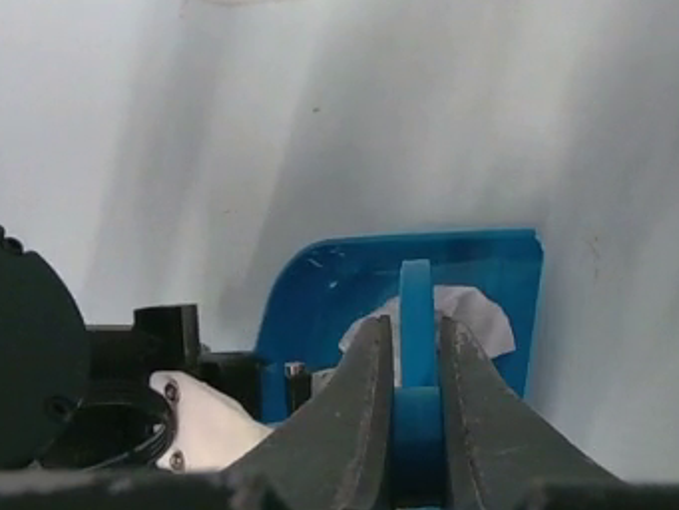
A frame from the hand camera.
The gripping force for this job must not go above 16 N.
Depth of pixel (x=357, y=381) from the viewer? About 111 millimeters
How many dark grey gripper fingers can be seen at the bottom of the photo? There are two dark grey gripper fingers.
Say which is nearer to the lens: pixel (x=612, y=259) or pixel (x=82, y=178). Pixel (x=612, y=259)
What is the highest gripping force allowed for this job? The highest gripping force allowed is 16 N.
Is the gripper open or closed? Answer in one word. Closed
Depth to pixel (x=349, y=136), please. About 334 millimeters
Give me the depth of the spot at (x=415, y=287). About 141 millimeters
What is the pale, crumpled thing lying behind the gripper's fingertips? It looks like a crumpled piece of white paper or tissue.
